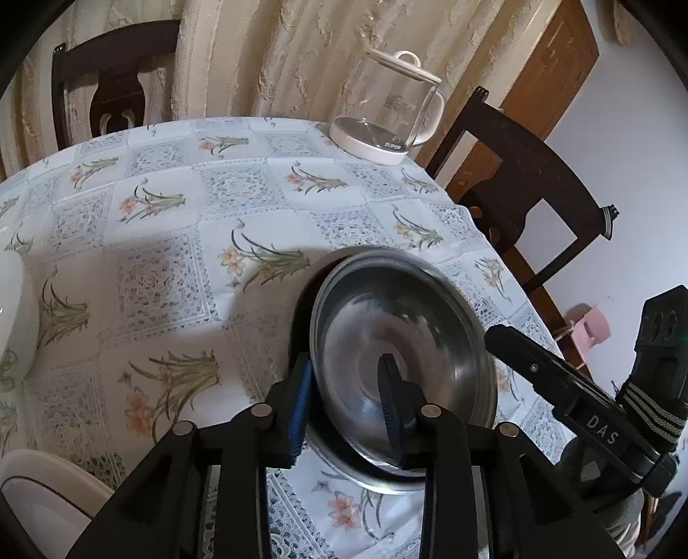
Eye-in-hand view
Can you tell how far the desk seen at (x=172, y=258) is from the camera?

7in

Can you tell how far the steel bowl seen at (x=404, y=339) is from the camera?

8in

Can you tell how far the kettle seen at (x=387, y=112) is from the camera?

15in

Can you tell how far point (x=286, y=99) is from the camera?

23in

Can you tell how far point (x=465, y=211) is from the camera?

16in

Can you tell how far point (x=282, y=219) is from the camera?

10in

